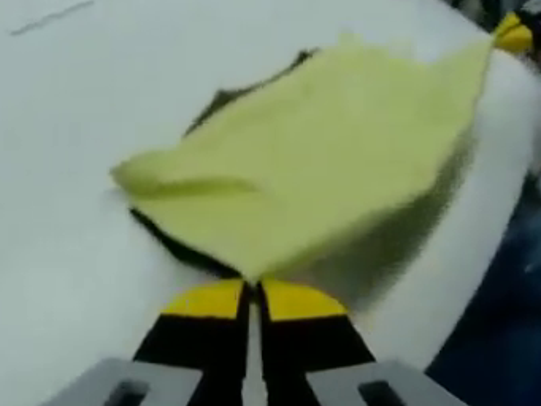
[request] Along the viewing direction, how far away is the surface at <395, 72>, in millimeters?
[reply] 364
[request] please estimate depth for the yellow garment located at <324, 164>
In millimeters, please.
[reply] 284
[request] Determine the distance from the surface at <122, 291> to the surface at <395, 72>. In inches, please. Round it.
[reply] 14
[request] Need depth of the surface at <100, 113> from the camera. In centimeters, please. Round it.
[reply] 28
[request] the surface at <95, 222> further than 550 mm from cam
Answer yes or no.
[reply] no
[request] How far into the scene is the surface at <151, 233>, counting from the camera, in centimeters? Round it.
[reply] 24
